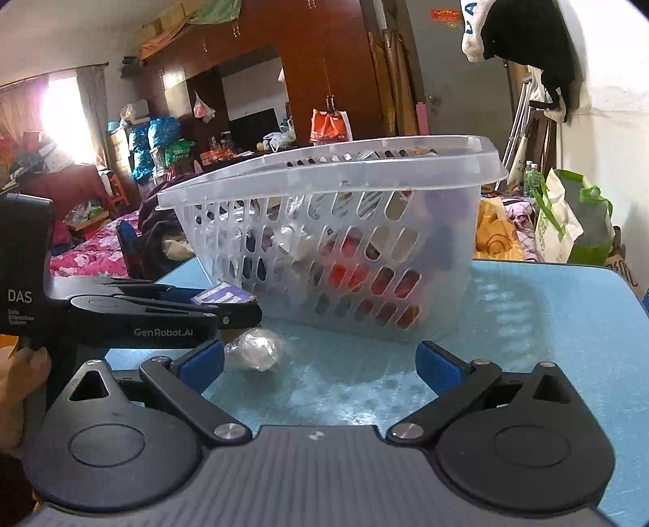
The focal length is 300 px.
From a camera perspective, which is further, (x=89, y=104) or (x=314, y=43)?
(x=89, y=104)

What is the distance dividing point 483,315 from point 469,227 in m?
0.087

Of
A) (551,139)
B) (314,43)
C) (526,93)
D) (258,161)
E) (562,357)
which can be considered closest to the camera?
(562,357)

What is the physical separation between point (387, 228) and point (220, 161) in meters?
3.104

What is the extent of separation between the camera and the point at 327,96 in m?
2.161

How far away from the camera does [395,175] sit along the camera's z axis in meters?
0.140

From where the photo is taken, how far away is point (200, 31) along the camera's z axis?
217.1 cm

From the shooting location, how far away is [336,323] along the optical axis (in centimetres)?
23.0

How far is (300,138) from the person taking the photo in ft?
7.968

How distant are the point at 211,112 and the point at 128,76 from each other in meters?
1.535

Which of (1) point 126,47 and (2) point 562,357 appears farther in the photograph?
(1) point 126,47

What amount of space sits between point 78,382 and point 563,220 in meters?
0.789

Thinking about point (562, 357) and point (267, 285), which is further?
point (267, 285)

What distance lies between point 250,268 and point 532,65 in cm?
124.1

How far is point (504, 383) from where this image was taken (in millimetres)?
72

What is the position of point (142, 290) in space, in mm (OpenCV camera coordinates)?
(-146, 15, 217)

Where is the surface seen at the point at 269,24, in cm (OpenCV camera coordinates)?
(-44.6, -216.0, 196.0)

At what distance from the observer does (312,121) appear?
2.267 m

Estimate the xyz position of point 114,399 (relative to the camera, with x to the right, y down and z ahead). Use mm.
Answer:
(-51, 32, 57)

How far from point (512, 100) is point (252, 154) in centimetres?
243.8

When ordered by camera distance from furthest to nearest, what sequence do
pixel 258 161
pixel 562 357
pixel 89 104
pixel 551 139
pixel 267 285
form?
1. pixel 89 104
2. pixel 551 139
3. pixel 258 161
4. pixel 267 285
5. pixel 562 357

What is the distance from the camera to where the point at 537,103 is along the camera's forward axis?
897 millimetres

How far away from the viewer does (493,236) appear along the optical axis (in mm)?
841
